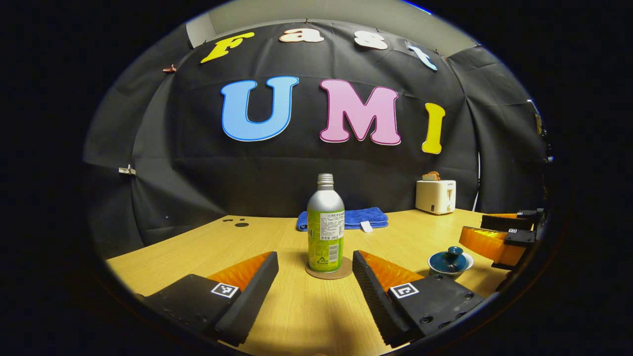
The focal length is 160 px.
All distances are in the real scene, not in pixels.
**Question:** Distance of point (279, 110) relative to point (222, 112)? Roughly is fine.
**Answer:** roughly 249 mm

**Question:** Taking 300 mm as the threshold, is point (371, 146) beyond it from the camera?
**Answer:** Yes

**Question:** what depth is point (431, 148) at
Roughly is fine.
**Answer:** Close to 639 mm.

